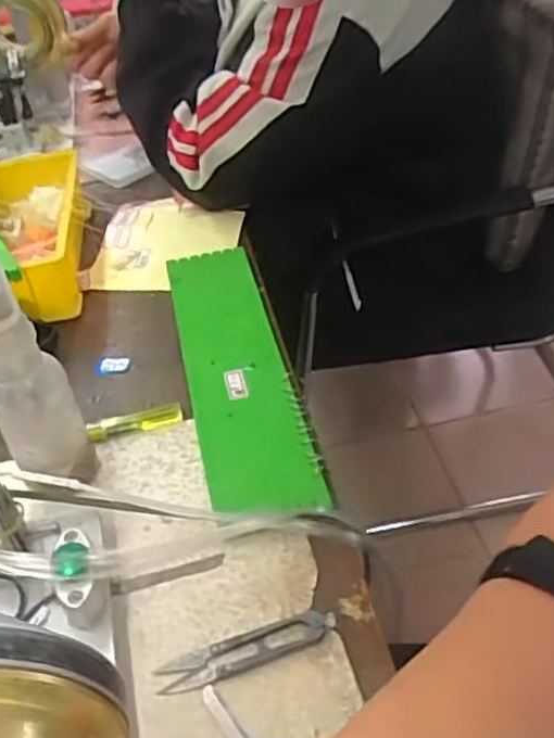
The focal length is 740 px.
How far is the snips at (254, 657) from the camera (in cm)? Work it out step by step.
Edges: (157, 690), (334, 624)
Actual size ≈ 11.1 cm
Apparent size = √((334 - 157)² + (690 - 624)²) = 189 px
Depth = focal length · actual size / apparent size = 740 · 11.1 / 189 = 43.5 cm
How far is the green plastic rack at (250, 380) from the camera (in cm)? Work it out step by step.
Edges: (220, 251), (275, 510)
Actual size ≈ 22.2 cm
Apparent size = √((275 - 220)² + (510 - 251)²) = 265 px
Depth = focal length · actual size / apparent size = 740 · 22.2 / 265 = 62.0 cm
